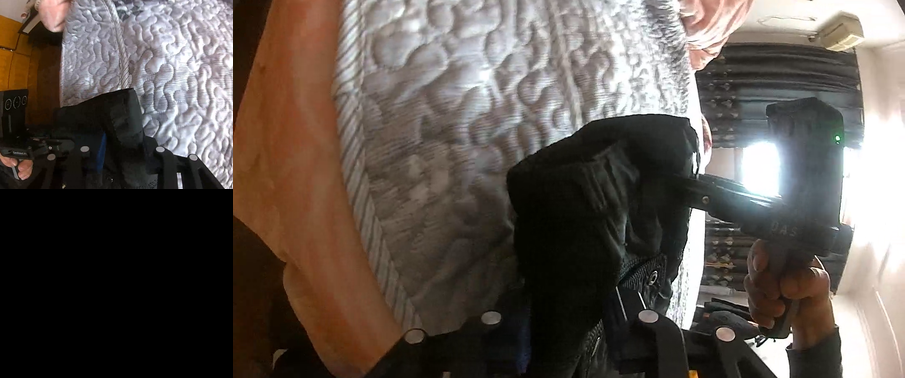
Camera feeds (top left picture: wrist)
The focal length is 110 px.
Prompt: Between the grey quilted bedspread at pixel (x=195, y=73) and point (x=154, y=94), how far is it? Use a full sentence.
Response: The distance separating point (x=154, y=94) and the grey quilted bedspread at pixel (x=195, y=73) is roughly 68 millimetres.

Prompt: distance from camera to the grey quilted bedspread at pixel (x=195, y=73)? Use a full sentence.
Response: The depth of the grey quilted bedspread at pixel (x=195, y=73) is 126 millimetres.

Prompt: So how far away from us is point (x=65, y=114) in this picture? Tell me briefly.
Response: Point (x=65, y=114) lies at roughly 145 millimetres from the camera.

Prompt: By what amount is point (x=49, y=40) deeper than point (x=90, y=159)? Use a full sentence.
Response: The offset in depth of point (x=49, y=40) relative to point (x=90, y=159) is 713 millimetres.

